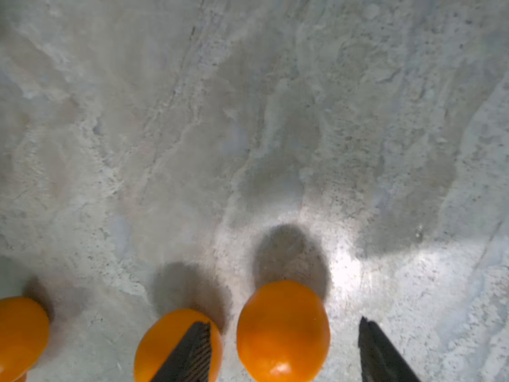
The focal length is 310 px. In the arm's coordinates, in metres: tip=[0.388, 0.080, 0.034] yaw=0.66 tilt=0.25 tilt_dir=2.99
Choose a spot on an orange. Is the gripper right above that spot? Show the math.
Orange: pixel (283, 331)
Going straight down, the gripper lands at: (279, 331)
Offset right in the picture ≈ 0.001 m
Offset up in the picture ≈ -0.001 m
Picture right, in the arm's axes = (cos(yaw), sin(yaw)) = (cos(0.66), sin(0.66)) = (0.790, 0.613)
Picture up, in the arm's axes = (-sin(yaw), cos(yaw)) = (-0.613, 0.790)
Move = offset right · picture right + offset up · picture up = 0.001 · (0.790, 0.613) + (-0.001) · (-0.613, 0.790) = (0.001, 0.000) m
Target = tip + move = (0.388, 0.080) + (0.001, 0.000) = (0.389, 0.080) m
Length of the move = √(0.001² + 0.000²) = 0.001 m
Lined up (within 0.02 m)? 0.001 < 0.02, so yes
